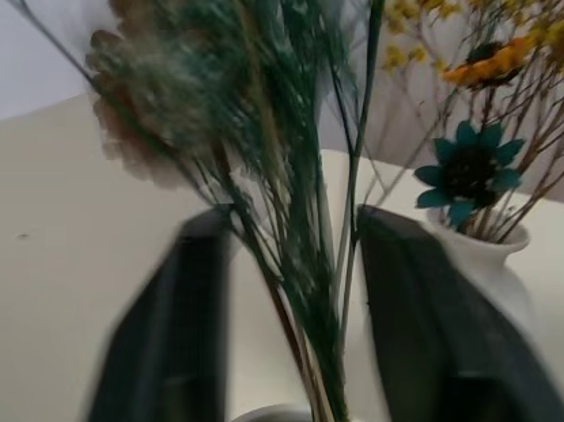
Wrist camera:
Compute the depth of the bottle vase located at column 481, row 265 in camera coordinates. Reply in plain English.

Approximately 10.1 inches.

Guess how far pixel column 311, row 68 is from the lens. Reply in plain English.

It's roughly 3.1 inches from the lens.

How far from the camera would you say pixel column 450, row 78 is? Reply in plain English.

Looks like 8.9 inches.

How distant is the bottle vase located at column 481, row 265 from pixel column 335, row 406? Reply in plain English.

Around 7.0 inches.

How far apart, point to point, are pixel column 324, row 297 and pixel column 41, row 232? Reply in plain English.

roughly 16.1 inches

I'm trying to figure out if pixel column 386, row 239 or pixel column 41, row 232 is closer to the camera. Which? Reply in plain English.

Looks like pixel column 386, row 239.

